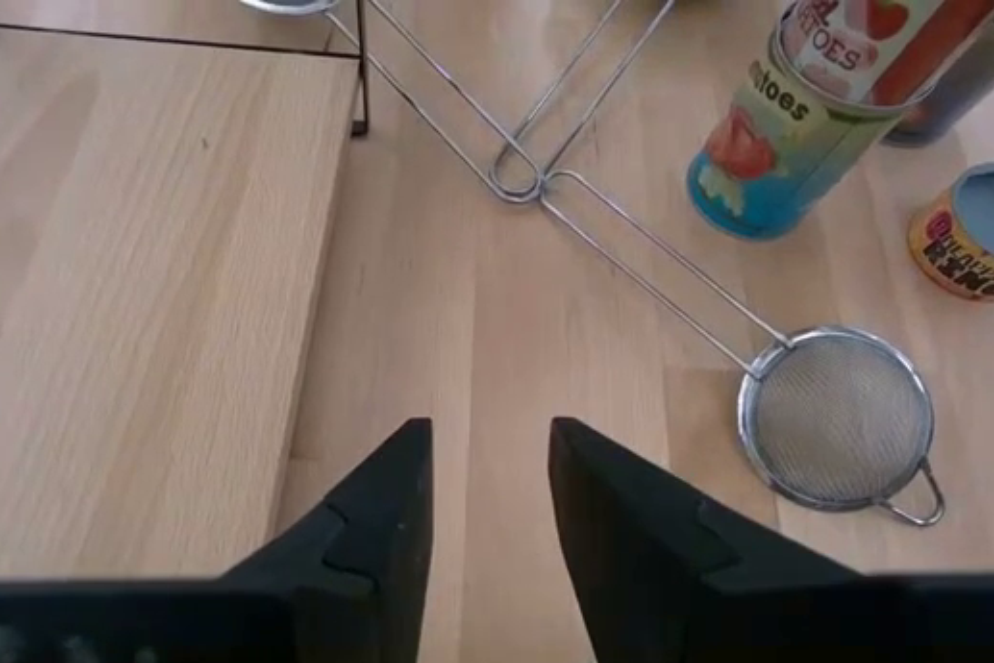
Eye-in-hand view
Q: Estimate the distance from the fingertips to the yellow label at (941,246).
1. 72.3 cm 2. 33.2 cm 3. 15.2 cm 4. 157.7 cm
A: 2
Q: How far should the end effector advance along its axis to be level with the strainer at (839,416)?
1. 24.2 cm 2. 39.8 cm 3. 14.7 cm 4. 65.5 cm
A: 3
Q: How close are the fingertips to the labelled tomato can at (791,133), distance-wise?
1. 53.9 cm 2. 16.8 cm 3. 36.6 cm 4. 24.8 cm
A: 4
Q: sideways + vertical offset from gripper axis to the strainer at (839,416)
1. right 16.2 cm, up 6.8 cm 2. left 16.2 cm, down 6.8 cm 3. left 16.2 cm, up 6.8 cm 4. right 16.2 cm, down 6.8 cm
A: 4
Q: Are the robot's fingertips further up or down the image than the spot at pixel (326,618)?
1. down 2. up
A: 2
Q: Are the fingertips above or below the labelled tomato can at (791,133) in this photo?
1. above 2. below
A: 2
